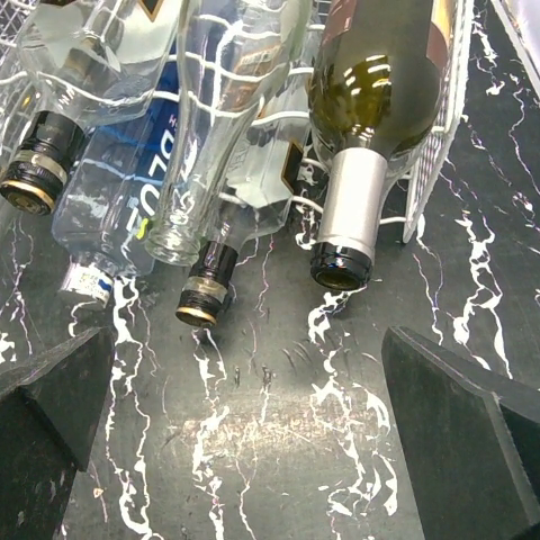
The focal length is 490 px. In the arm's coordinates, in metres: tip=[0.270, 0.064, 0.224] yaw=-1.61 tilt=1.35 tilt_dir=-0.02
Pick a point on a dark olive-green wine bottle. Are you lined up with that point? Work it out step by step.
Dark olive-green wine bottle: pixel (383, 53)
Spot straight below the gripper: (270, 440)
Error right in the picture: about 0.070 m
Error up in the picture: about 0.167 m
Picture right, in the arm's axes = (cos(yaw), sin(yaw)) = (cos(-1.61), sin(-1.61)) = (-0.039, -0.999)
Picture up, in the arm's axes = (-sin(yaw), cos(yaw)) = (0.999, -0.039)
Move = error right * picture right + error up * picture up = 0.070 * (-0.039, -0.999) + 0.167 * (0.999, -0.039) = (0.164, -0.076) m
New position = tip + move = (0.270, 0.064) + (0.164, -0.076) = (0.434, -0.012) m
Distance to move = sqrt(0.164^2 + (-0.076)^2) = 0.181 m
Lined up (within 0.02 m)? 0.181 >= 0.02, so no
